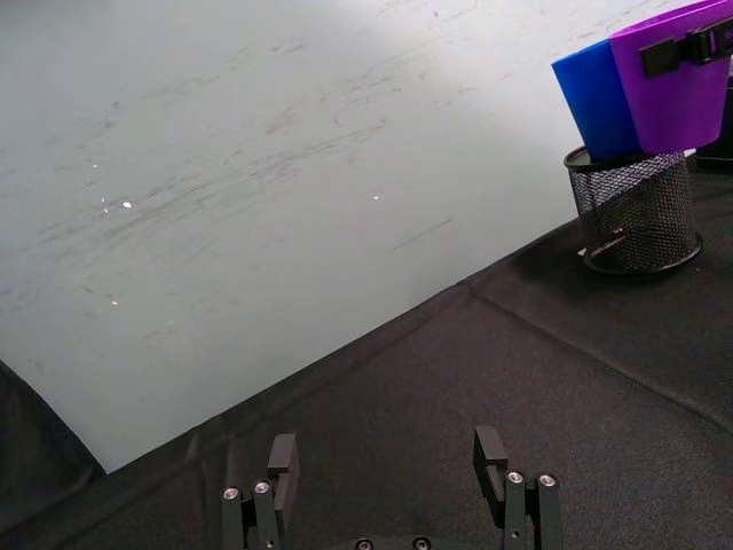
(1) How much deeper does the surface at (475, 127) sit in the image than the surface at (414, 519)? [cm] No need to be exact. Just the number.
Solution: 46
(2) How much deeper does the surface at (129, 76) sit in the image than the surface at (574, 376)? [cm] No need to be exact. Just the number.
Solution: 25
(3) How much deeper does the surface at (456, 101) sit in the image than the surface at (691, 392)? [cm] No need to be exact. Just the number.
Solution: 43
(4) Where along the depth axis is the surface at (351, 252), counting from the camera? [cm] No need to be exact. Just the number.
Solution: 70
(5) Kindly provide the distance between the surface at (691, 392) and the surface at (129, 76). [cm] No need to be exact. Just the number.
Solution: 64
